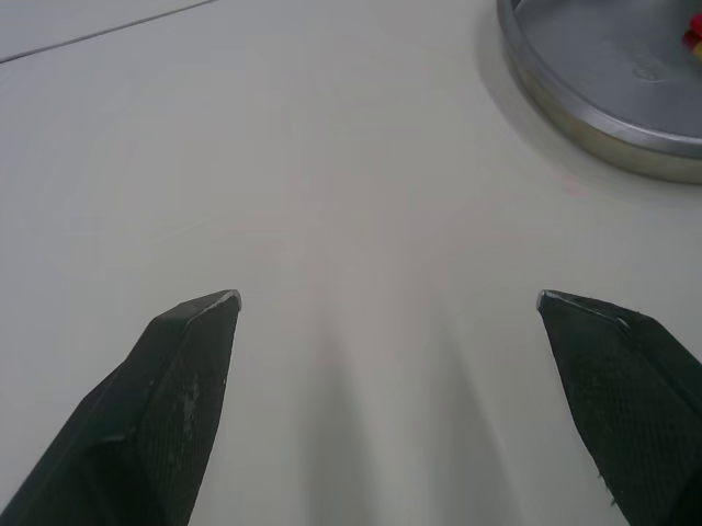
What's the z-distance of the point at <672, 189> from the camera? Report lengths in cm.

16.2 centimeters

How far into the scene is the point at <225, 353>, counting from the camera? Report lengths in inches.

3.6 inches

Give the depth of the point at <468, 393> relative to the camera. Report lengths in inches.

5.3 inches

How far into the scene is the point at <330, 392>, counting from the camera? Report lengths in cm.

14.0 centimeters

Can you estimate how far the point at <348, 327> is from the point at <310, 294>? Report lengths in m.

0.019 meters

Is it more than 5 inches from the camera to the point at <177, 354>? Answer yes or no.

no

